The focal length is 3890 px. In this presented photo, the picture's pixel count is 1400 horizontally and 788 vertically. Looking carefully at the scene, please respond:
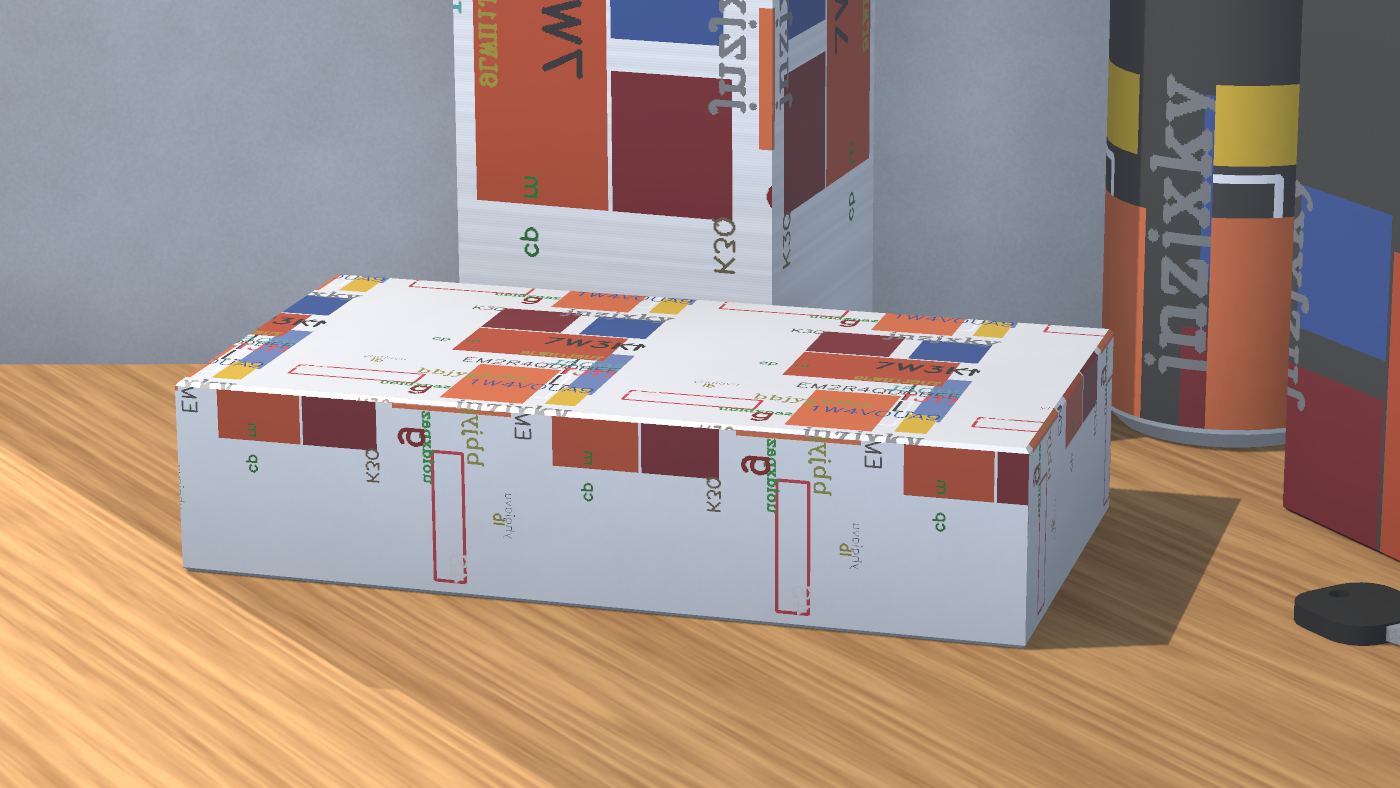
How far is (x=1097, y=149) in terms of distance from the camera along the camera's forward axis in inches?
33.67

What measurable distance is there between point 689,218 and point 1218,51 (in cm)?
11.1

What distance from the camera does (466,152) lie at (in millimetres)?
791

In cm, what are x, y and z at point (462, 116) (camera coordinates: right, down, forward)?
(-4.8, -5.6, 78.9)

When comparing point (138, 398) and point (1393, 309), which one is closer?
point (1393, 309)

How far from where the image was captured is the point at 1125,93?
79.8 cm

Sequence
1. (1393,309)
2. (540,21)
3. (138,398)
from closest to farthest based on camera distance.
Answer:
(1393,309), (540,21), (138,398)

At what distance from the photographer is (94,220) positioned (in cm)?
86.2

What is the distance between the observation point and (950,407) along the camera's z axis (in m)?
0.706

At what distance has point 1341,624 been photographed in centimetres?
69.3

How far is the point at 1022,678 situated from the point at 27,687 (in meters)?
0.173

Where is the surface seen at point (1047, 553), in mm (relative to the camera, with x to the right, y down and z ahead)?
(63, 29, 706)

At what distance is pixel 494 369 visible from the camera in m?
0.731

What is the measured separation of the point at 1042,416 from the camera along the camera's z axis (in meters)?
0.701

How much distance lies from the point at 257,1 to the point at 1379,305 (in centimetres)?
26.2

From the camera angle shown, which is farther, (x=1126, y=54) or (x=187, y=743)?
(x=1126, y=54)

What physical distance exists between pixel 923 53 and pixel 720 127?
94 millimetres
